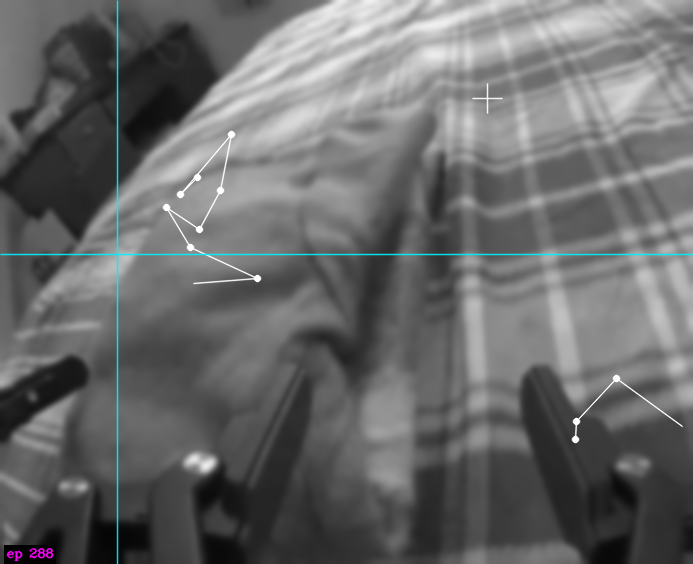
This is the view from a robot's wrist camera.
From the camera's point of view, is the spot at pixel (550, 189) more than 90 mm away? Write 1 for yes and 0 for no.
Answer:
1
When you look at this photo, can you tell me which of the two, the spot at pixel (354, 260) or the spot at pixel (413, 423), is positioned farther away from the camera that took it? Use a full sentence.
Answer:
Of the spot at pixel (354, 260) and the spot at pixel (413, 423), the one farther from the camera is the spot at pixel (354, 260).
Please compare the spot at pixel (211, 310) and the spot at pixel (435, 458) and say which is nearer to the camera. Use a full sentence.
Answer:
Comparing how far the spot at pixel (211, 310) and the spot at pixel (435, 458) are from the camera, the nearer is the spot at pixel (435, 458).
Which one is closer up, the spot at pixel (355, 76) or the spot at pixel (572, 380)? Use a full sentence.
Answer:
In the depth comparison of the spot at pixel (355, 76) and the spot at pixel (572, 380), the closer one is the spot at pixel (572, 380).
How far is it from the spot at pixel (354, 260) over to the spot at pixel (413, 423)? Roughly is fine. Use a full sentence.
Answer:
The segment joining the spot at pixel (354, 260) and the spot at pixel (413, 423) has a length of 69 mm.
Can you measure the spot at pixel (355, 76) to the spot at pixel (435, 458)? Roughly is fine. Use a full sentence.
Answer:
A straight line from the spot at pixel (355, 76) to the spot at pixel (435, 458) would be 449 mm long.
